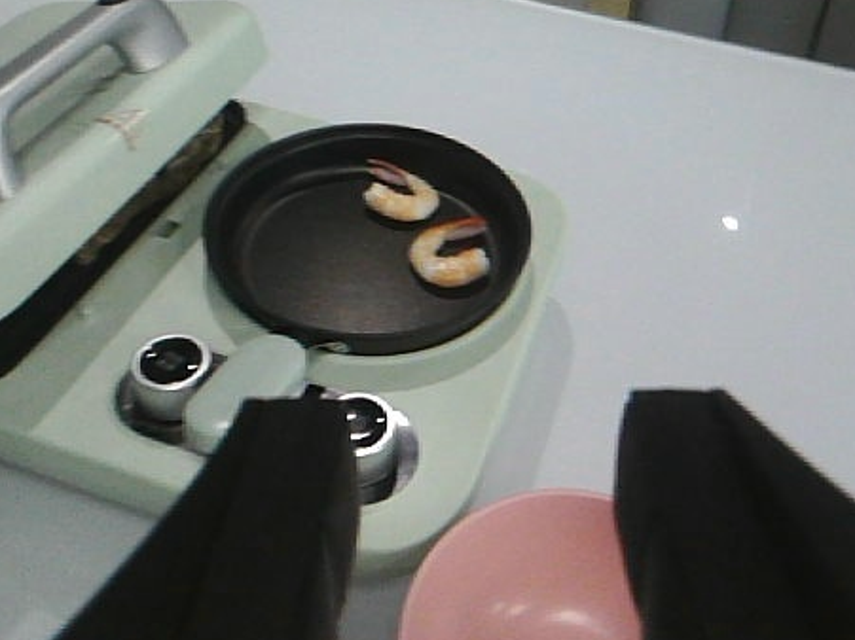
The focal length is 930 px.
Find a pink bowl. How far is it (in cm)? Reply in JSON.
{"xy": [518, 597], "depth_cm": 36.9}
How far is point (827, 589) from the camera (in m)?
0.075
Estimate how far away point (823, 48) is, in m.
1.220
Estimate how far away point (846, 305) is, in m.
0.562
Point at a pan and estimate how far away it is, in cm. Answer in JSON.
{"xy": [300, 252], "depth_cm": 47.9}
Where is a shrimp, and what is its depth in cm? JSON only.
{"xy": [438, 267], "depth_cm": 46.8}
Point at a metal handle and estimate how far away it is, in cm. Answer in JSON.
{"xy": [131, 21], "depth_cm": 44.2}
